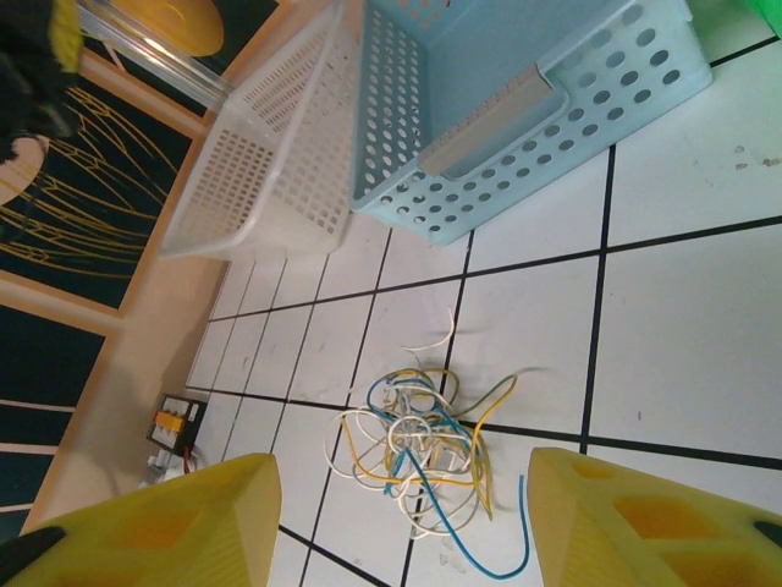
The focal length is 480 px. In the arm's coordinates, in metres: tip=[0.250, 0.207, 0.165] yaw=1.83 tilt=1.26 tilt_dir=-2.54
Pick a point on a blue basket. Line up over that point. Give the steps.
Blue basket: at (479, 122)
Going straight down, the gripper lands at: (709, 562)
Offset right in the picture ≈ -0.005 m
Offset up in the picture ≈ 0.193 m
Picture right, in the arm's axes = (cos(yaw), sin(yaw)) = (cos(1.83), sin(1.83)) = (-0.256, 0.967)
Picture up, in the arm's axes = (-sin(yaw), cos(yaw)) = (-0.967, -0.256)
Move = offset right · picture right + offset up · picture up = -0.005 · (-0.256, 0.967) + 0.193 · (-0.967, -0.256) = (-0.185, -0.054) m
Target = tip + move = (0.250, 0.207) + (-0.185, -0.054) = (0.065, 0.153) m
Distance to move = √((-0.185)² + (-0.054)²) = 0.193 m
Already lined up (within 0.02 m)? 0.193 ≥ 0.02, so no
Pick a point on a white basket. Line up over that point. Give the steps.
White basket: at (266, 186)
Going straight down, the gripper lands at: (709, 562)
Offset right in the picture ≈ -0.193 m
Offset up in the picture ≈ 0.289 m
Picture right, in the arm's axes = (cos(yaw), sin(yaw)) = (cos(1.83), sin(1.83)) = (-0.256, 0.967)
Picture up, in the arm's axes = (-sin(yaw), cos(yaw)) = (-0.967, -0.256)
Move = offset right · picture right + offset up · picture up = -0.193 · (-0.256, 0.967) + 0.289 · (-0.967, -0.256) = (-0.230, -0.261) m
Target = tip + move = (0.250, 0.207) + (-0.230, -0.261) = (0.020, -0.054) m
Distance to move = √((-0.230)² + (-0.261)²) = 0.348 m
Already lined up (within 0.02 m)? 0.348 ≥ 0.02, so no
